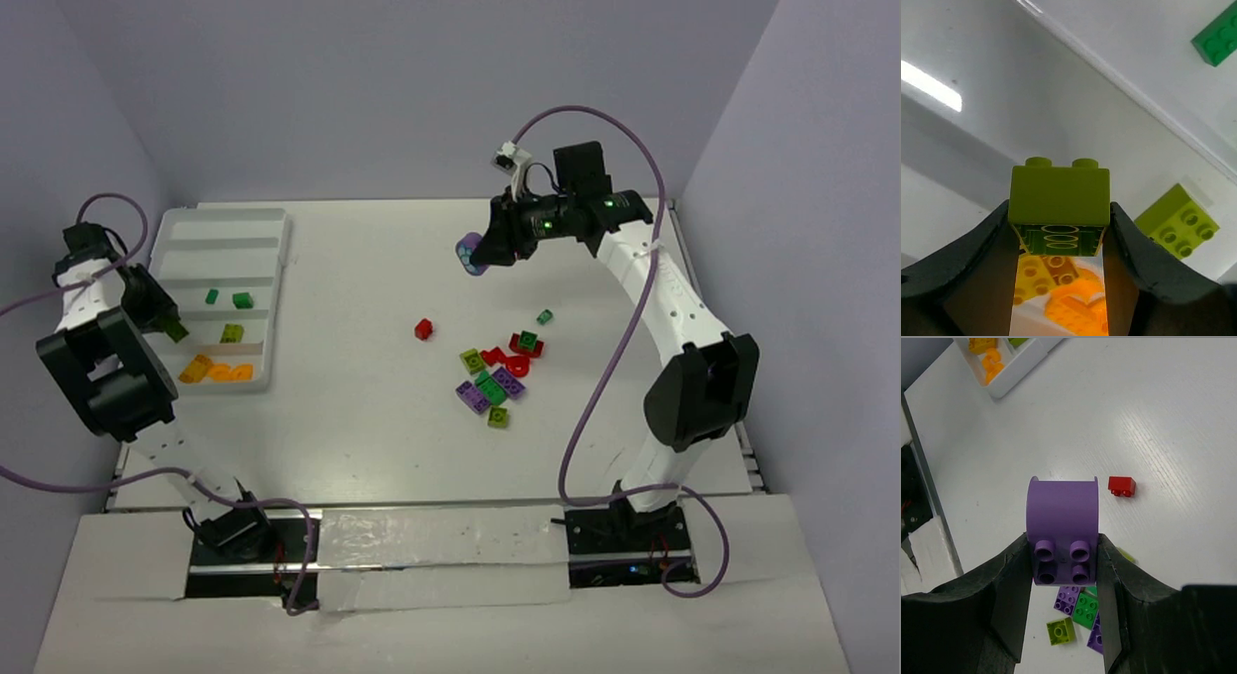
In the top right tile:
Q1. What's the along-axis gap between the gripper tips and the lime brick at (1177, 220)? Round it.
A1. 0.03 meters

